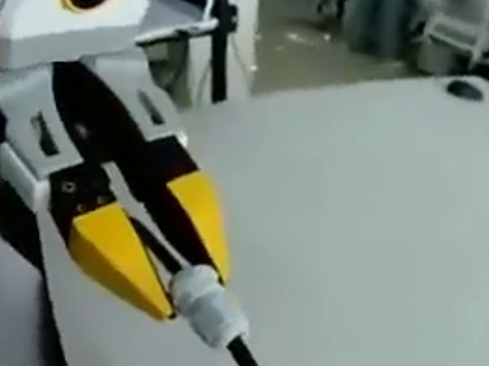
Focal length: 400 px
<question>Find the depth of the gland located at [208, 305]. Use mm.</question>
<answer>131 mm</answer>
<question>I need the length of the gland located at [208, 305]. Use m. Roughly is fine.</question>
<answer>0.03 m</answer>
